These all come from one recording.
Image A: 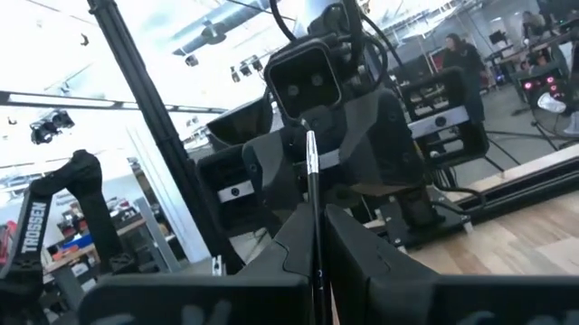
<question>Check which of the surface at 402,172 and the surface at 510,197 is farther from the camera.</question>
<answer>the surface at 510,197</answer>
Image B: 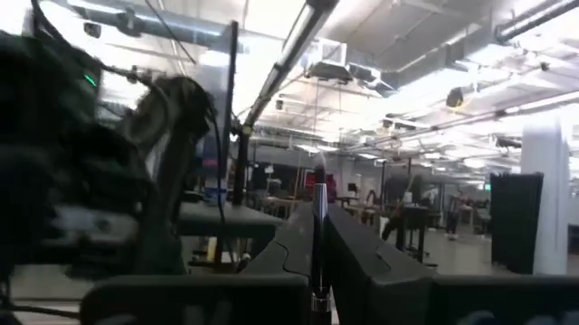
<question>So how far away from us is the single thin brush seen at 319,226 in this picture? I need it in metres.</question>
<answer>around 0.09 metres</answer>
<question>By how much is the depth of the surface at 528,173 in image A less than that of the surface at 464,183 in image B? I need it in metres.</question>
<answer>4.51 metres</answer>
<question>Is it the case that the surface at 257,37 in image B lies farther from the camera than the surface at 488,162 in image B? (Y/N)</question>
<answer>N</answer>
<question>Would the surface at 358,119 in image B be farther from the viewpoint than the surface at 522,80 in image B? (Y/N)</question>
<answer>Y</answer>
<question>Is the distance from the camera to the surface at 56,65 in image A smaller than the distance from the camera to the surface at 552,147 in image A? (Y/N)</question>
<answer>N</answer>
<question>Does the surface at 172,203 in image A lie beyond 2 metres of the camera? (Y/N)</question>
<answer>Y</answer>
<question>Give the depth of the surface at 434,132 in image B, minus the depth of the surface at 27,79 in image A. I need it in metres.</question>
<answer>1.76 metres</answer>
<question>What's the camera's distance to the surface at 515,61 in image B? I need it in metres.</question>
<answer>around 3.45 metres</answer>
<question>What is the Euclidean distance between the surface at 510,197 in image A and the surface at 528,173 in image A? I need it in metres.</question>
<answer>around 0.08 metres</answer>
